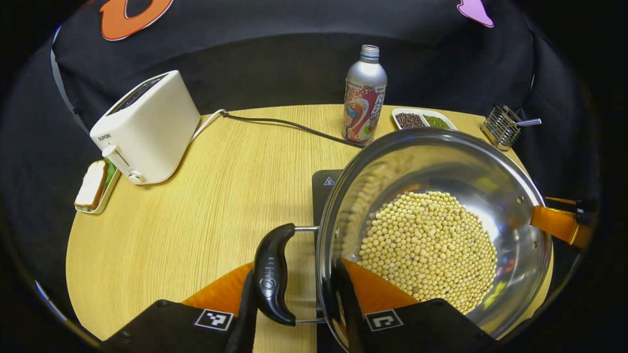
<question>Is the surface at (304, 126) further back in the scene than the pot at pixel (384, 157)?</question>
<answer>Yes.</answer>
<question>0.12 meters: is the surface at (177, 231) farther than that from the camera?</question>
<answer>Yes.</answer>
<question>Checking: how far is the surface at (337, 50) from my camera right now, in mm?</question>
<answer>399</answer>
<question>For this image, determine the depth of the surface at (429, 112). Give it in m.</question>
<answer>0.43</answer>
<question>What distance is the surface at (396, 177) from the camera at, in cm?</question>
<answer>21</answer>
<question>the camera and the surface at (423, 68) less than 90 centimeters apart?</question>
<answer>Yes.</answer>
